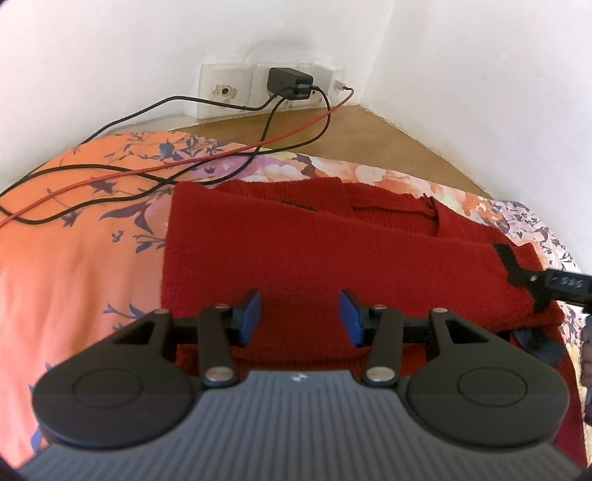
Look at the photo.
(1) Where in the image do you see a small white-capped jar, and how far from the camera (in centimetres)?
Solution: Not visible
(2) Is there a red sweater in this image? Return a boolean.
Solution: True
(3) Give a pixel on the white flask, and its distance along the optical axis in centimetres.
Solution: White flask not visible
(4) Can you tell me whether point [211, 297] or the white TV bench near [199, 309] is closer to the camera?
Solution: Not found
